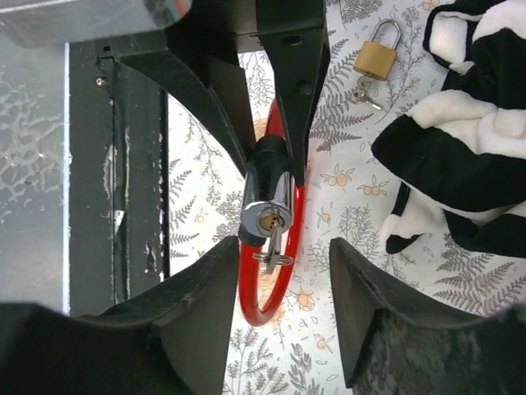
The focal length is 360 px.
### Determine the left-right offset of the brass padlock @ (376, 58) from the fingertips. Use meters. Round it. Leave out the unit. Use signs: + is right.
0.09

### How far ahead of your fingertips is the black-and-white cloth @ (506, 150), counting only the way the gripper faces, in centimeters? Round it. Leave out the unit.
12

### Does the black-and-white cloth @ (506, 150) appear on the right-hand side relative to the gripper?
yes

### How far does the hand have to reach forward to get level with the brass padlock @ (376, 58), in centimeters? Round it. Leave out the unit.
27

